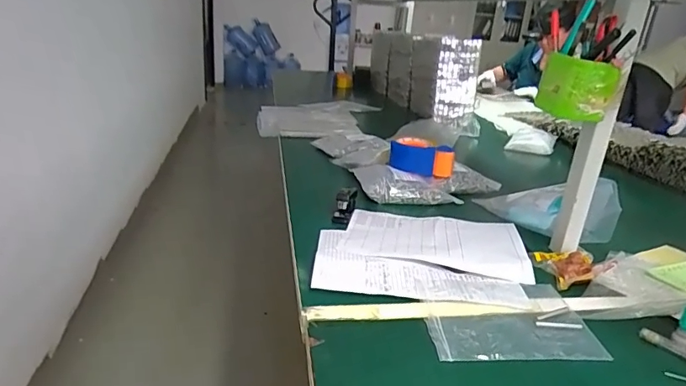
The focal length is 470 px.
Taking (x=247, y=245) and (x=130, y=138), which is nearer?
(x=130, y=138)

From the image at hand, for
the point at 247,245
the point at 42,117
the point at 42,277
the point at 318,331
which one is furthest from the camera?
the point at 247,245

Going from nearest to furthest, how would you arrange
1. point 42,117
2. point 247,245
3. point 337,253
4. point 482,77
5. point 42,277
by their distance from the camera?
1. point 337,253
2. point 42,117
3. point 42,277
4. point 247,245
5. point 482,77

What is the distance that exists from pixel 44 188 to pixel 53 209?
96 mm

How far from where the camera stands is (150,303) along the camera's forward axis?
2.11 meters

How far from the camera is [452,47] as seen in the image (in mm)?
1739

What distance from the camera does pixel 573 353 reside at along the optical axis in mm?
543

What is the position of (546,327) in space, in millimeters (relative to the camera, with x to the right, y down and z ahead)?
(255, 169, 587)

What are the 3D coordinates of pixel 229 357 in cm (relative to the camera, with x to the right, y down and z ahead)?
(-50.8, 73.8, 210.2)

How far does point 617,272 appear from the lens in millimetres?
749

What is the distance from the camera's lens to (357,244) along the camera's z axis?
752mm

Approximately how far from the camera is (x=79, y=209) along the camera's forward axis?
5.719 feet

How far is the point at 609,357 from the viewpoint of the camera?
0.54 meters

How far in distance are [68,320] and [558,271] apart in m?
1.82

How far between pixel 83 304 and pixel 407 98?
1627 millimetres

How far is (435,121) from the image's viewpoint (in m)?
1.81

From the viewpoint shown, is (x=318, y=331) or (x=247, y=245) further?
(x=247, y=245)

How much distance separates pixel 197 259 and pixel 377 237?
5.417 ft

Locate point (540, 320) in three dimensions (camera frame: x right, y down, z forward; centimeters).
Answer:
(25.2, 16.4, 59.8)

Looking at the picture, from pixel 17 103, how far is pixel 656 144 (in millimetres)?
1720

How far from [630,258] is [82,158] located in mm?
1642

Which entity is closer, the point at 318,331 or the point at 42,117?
the point at 318,331

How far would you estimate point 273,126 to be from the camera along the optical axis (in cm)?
154.5
